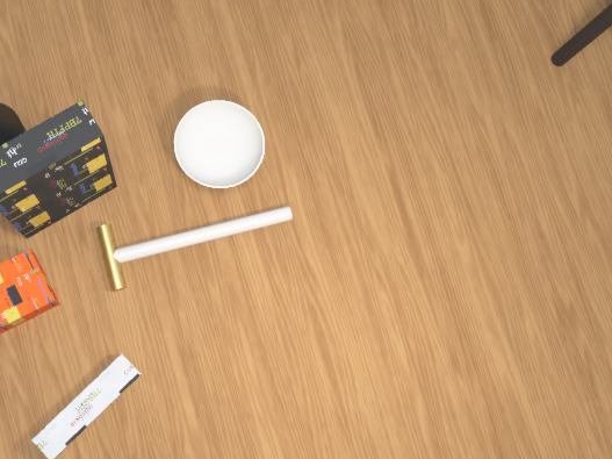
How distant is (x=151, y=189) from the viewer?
1388mm

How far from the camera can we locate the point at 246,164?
1.408 meters

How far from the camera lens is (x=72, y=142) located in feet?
3.559

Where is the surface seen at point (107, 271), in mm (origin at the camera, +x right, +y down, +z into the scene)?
(-329, 69, 1329)

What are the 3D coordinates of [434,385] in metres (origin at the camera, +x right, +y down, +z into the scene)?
(0.216, 0.263, 1.404)

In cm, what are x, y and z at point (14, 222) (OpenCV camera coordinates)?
(-44.4, -1.1, 120.9)

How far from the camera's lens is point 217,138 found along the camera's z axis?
1.420 metres

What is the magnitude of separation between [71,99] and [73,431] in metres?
0.566

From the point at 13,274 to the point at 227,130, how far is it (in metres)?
0.440

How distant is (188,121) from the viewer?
138.9cm

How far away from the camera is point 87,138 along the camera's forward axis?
1089 millimetres

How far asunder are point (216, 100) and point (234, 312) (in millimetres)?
361

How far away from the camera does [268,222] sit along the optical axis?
54.65 inches

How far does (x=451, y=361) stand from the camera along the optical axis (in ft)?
4.648

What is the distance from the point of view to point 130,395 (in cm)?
131.7
